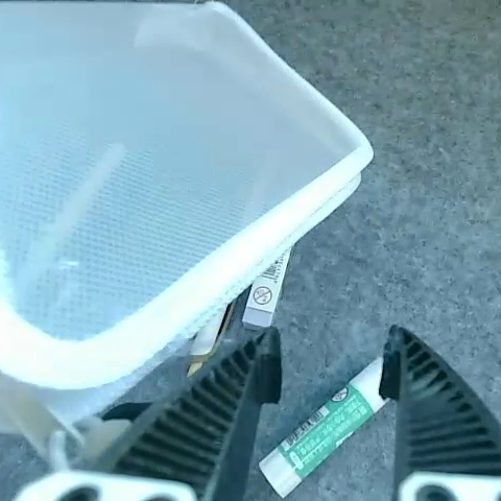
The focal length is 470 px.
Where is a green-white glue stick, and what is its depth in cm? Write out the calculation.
Pixel: (319, 438)
Edge pixels: (316, 410), (343, 440)
Size in the image = √((343 - 316)² + (440 - 410)²) = 40 px
True size ≈ 1.9 cm
Depth = focal length · true size / size in the image = 470 · 1.9 / 40 = 22.3 cm
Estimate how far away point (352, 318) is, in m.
0.268
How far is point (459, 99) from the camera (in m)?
0.325
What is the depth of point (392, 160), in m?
0.306
